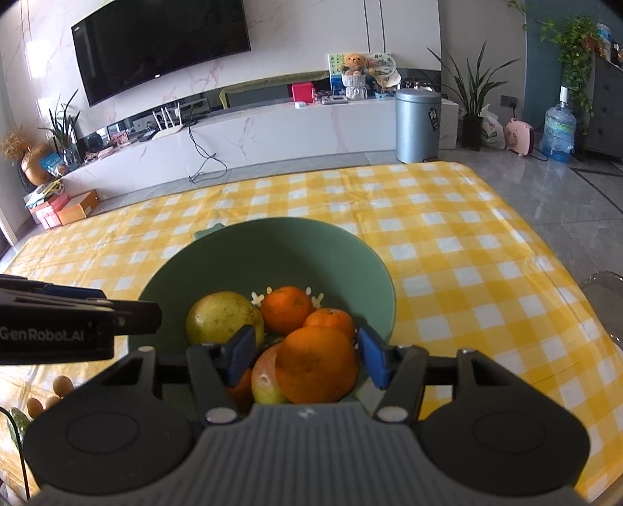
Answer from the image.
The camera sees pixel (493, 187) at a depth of 1.255m.
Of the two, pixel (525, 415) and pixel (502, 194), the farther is pixel (502, 194).
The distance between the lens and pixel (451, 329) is 0.245m.
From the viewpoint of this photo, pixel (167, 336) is 0.223m away.
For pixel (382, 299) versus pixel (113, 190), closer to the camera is pixel (382, 299).
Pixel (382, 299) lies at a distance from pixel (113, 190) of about 2.143m.
